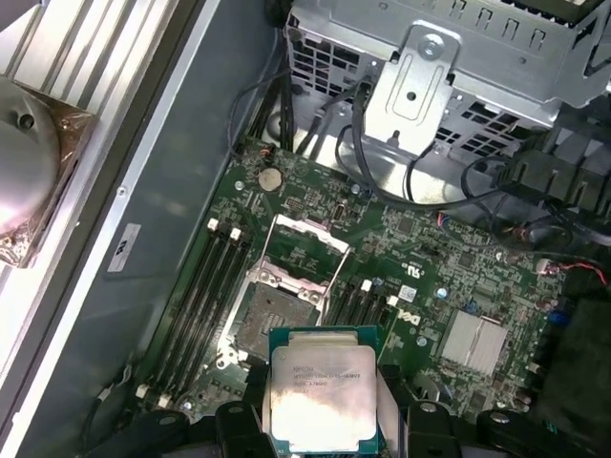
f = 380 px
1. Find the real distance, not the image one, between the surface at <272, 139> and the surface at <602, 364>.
roughly 30 cm
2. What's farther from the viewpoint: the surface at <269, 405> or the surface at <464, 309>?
the surface at <464, 309>
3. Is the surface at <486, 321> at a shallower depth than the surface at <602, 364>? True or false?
false
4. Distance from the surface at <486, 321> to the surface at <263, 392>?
roughly 25 cm
